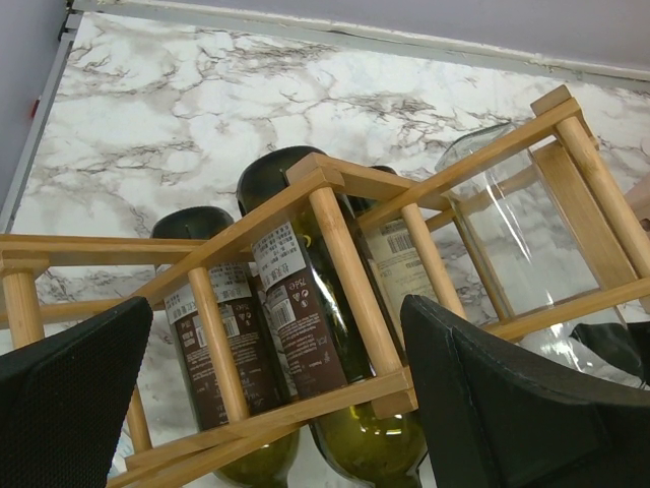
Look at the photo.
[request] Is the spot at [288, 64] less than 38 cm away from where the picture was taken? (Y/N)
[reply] N
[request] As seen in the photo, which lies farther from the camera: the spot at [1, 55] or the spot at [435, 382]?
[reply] the spot at [1, 55]
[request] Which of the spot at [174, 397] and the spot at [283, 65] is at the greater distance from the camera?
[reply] the spot at [283, 65]
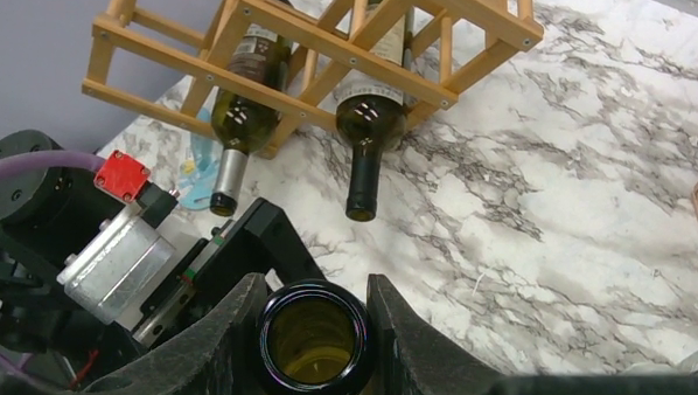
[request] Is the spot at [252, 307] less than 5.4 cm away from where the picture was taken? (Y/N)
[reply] N
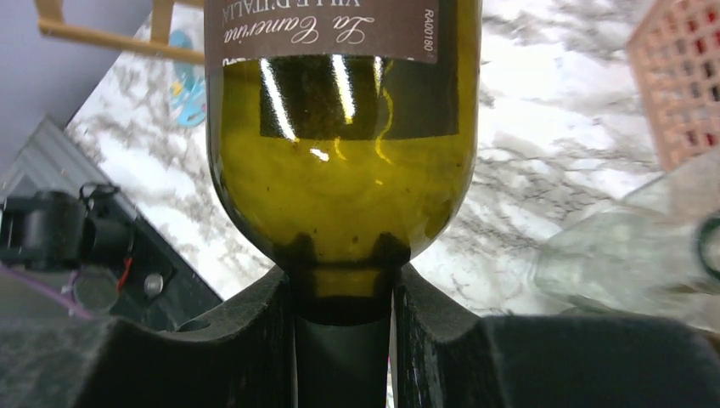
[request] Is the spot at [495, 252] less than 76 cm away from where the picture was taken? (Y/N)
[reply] Y
